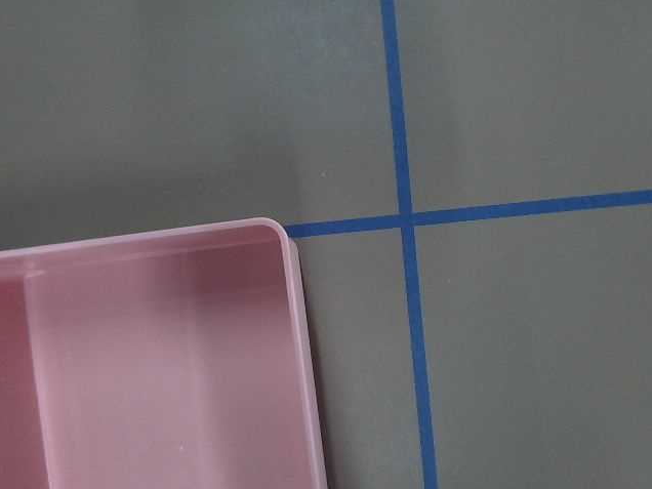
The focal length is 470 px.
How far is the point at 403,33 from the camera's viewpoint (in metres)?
0.363

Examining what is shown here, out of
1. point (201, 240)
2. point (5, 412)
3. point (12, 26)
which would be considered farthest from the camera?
point (12, 26)

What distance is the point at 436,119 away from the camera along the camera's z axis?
14.22 inches

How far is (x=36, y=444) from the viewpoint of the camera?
1.236 ft

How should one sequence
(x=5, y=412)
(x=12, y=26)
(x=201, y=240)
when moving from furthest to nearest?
(x=12, y=26)
(x=5, y=412)
(x=201, y=240)

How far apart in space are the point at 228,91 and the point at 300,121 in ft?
0.206

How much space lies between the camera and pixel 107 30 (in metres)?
0.381

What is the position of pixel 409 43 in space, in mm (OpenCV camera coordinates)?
(64, -154, 362)

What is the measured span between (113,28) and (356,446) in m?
0.383

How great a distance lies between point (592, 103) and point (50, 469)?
0.510 meters

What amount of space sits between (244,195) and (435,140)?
0.503 ft

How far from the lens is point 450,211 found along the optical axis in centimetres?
36.1

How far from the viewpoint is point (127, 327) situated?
0.377 metres

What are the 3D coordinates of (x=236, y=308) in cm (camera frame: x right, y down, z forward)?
(-7.0, 5.0, 37.1)

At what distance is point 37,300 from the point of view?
383 millimetres

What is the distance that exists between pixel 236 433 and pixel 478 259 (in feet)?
0.755

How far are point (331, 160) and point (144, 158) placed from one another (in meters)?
0.150

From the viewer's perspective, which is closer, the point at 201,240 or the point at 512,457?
the point at 201,240

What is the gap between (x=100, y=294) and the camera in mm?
379

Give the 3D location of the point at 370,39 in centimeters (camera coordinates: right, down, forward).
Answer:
(3.4, -15.8, 36.5)

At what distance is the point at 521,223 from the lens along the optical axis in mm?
357

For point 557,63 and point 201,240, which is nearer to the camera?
point 201,240

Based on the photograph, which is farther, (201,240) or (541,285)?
(541,285)
